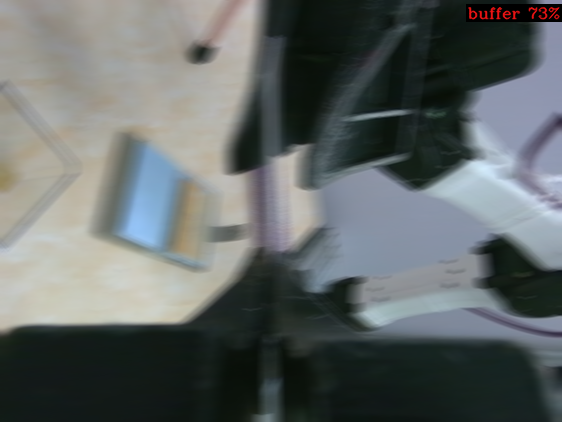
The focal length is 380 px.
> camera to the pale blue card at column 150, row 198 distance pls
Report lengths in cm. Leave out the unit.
36.9
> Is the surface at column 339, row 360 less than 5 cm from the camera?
yes
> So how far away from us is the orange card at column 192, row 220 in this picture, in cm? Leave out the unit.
42.7
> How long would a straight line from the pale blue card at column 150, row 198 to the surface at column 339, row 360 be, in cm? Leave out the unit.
36.3
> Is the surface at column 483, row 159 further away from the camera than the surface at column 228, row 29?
no
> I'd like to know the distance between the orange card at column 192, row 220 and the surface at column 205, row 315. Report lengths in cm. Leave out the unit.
35.5
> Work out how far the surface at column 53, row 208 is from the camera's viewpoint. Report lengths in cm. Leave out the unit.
28.7
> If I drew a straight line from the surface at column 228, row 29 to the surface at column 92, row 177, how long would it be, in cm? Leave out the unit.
33.8
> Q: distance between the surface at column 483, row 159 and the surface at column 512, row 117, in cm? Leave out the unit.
51.4
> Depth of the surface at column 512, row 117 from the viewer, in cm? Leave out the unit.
72.8
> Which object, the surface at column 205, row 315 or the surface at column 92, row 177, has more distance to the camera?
surface at column 92, row 177
